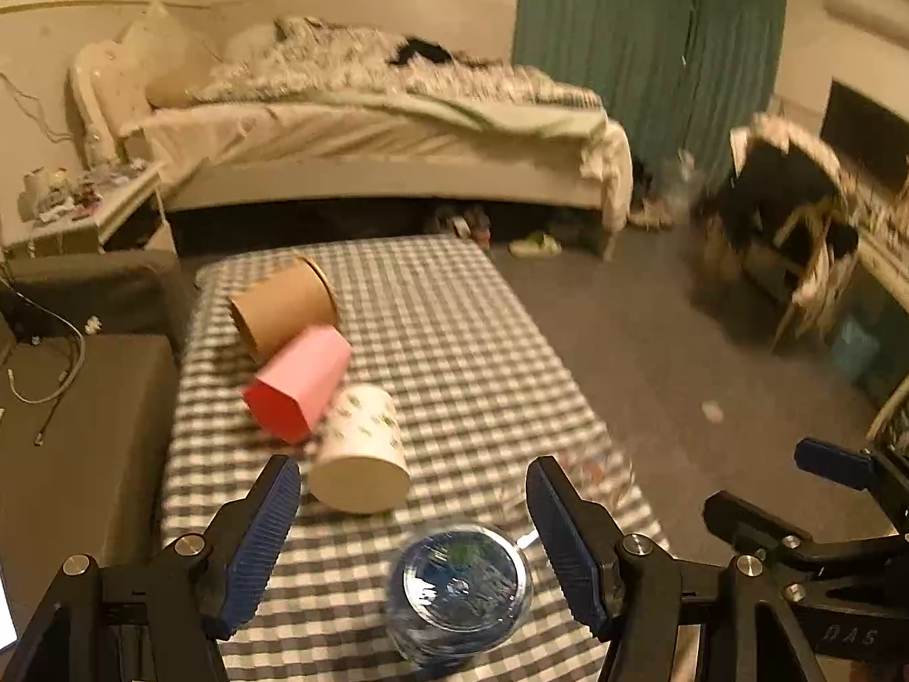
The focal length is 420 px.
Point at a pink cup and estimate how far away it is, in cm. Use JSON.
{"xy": [300, 381], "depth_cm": 31.5}
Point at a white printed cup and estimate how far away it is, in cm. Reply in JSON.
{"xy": [361, 451], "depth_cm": 26.0}
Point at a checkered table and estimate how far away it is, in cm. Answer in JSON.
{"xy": [448, 326], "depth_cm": 46.4}
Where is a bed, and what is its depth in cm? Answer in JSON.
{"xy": [360, 122], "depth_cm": 122.1}
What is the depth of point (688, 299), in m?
1.53
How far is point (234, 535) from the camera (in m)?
0.08
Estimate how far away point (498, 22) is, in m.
2.09
